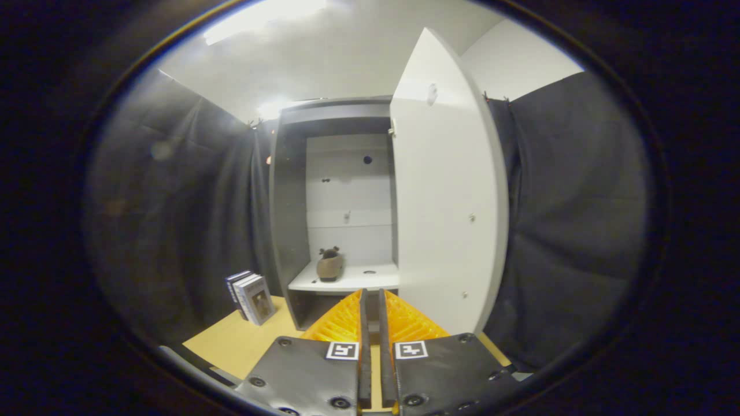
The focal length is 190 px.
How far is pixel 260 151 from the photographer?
840mm

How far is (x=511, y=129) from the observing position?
49.0 centimetres

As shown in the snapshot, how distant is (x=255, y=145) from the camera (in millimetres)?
814

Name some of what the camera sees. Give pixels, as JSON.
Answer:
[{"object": "shelf", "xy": [358, 278]}]
